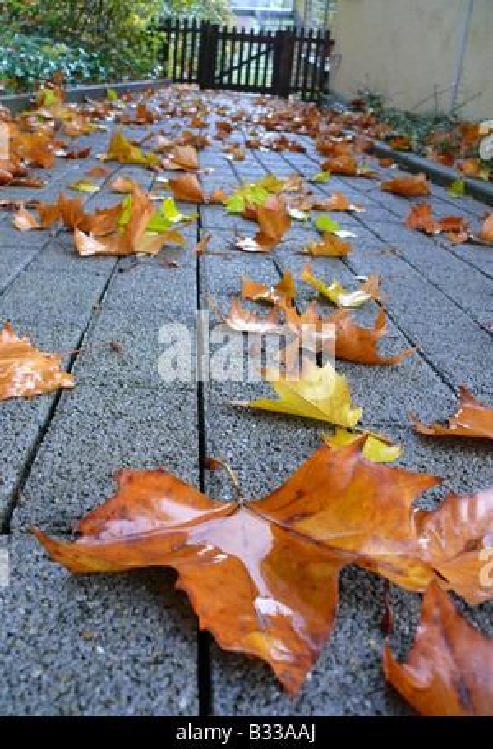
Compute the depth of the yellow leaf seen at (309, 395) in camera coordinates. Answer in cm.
70 centimetres
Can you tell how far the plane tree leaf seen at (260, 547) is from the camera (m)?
0.56 metres
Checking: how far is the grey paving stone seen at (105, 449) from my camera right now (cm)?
67 centimetres
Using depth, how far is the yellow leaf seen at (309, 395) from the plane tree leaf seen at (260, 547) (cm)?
17 centimetres
